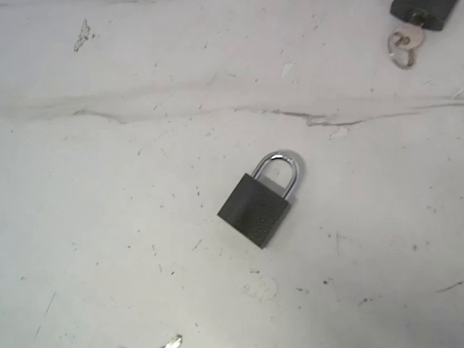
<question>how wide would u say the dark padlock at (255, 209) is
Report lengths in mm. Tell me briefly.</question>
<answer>Around 31 mm across.</answer>
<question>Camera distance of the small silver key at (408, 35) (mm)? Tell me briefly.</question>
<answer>Roughly 216 mm from the viewpoint.</answer>
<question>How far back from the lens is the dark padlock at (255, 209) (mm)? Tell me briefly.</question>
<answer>202 mm, roughly.</answer>
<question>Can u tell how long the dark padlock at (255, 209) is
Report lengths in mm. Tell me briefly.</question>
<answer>52 mm or so.</answer>
